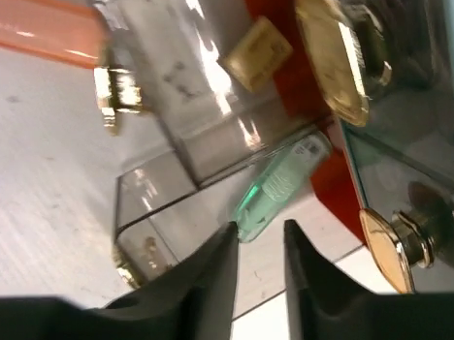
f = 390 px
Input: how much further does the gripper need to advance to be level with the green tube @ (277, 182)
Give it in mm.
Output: Around 75mm forward.
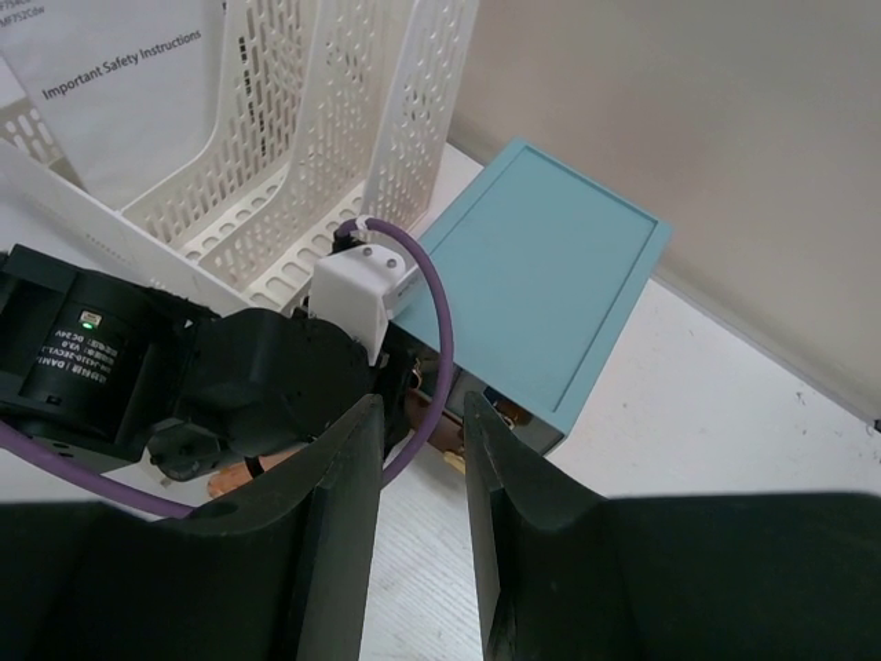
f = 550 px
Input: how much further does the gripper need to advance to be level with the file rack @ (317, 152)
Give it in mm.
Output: Around 366mm forward.
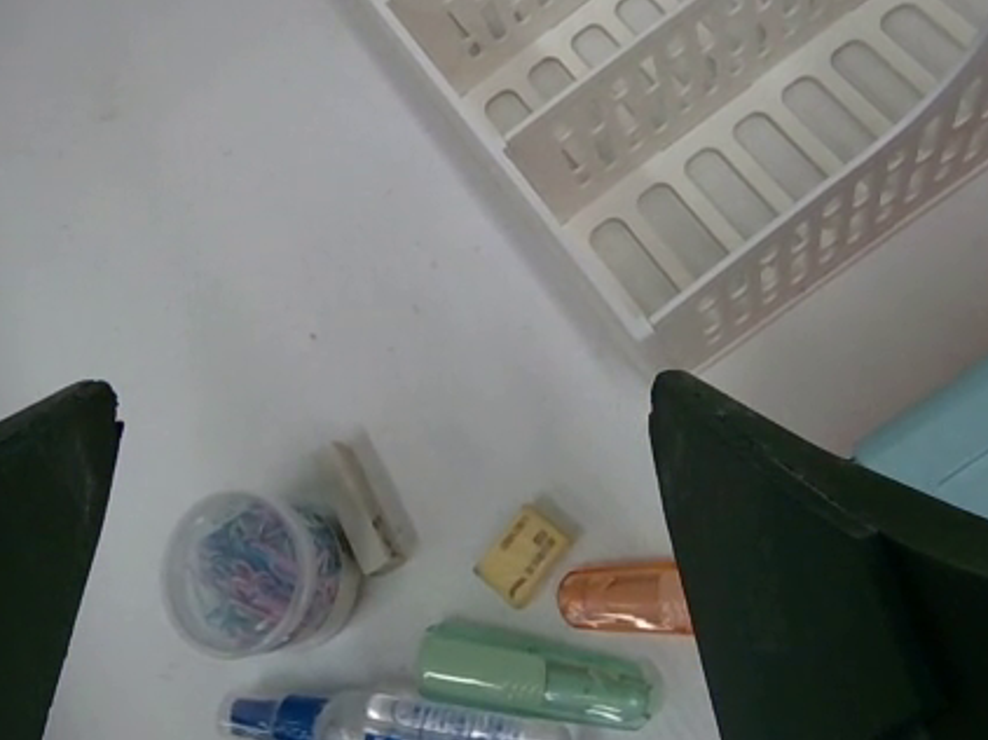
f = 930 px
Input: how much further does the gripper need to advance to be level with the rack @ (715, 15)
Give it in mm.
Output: Around 188mm forward.
